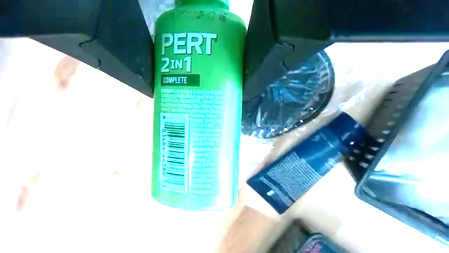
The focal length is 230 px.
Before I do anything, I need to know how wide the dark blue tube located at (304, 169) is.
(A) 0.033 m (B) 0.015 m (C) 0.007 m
(A)
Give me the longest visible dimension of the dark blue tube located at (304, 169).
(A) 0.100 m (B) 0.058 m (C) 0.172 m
(A)
